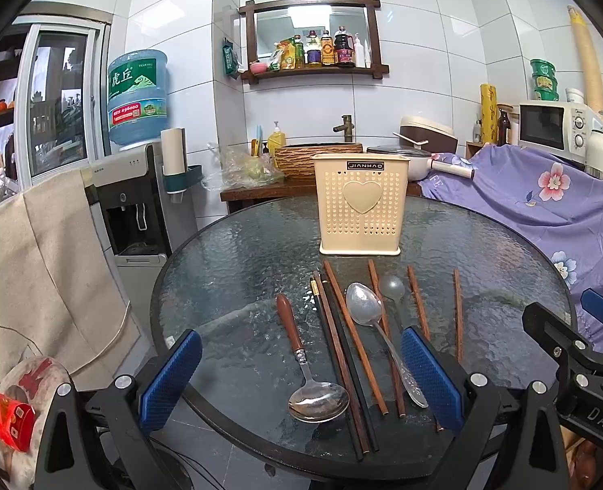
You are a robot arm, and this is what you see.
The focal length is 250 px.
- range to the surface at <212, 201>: 103.5cm
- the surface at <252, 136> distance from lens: 127.8cm
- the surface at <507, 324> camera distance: 21.2cm
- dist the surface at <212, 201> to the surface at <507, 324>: 108.3cm
